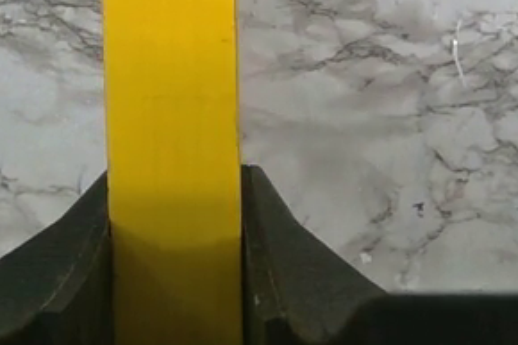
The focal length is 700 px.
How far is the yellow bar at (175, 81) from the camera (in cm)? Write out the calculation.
Physical size: about 2.0 cm
Edge pixels: (106, 83), (235, 80)
Size in pixels = sqrt((235 - 106)^2 + (83 - 80)^2) = 129 px
Distance = focal length * physical size / size in pixels = 700 * 2.0 / 129 = 10.9 cm
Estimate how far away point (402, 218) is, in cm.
43.9
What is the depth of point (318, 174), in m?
0.439
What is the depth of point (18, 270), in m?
0.088
